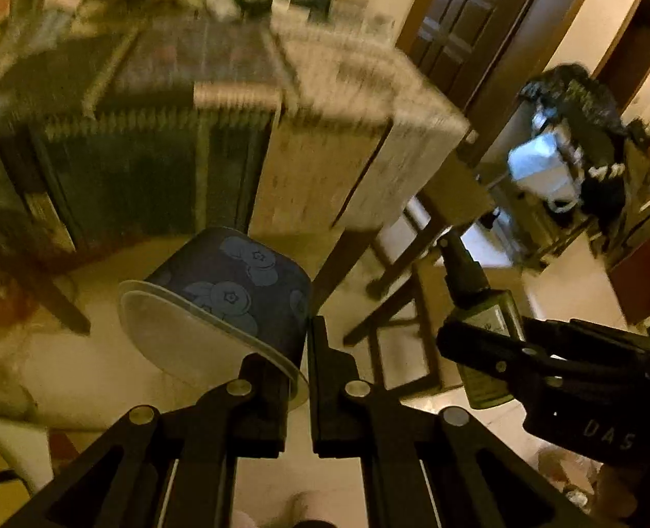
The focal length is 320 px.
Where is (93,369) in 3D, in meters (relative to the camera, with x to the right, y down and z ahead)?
(-0.616, 0.298, 0.653)

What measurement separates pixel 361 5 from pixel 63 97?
596 millimetres

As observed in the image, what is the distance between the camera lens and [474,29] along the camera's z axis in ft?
4.194

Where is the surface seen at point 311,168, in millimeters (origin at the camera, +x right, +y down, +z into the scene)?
(-15, -112, 359)

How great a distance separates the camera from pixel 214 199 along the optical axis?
35.7 centimetres

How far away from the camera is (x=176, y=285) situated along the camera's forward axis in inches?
3.63

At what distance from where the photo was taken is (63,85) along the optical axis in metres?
0.208

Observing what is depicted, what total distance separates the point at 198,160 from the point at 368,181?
0.218 m

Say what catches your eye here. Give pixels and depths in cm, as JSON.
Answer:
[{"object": "dark blue paper cup", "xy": [227, 296], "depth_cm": 9.2}, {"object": "dark wooden door", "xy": [479, 2], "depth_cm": 115.4}, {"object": "table", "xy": [175, 132], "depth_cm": 25.8}]

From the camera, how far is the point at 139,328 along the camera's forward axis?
113mm

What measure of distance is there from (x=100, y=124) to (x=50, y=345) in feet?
2.588

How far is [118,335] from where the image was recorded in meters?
0.725

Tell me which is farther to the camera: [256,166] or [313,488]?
[313,488]

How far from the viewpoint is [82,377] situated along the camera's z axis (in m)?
0.628

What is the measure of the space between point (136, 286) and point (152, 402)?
2.555 feet

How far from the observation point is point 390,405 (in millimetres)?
77

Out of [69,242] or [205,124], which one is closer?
[205,124]

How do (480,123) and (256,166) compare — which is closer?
(256,166)
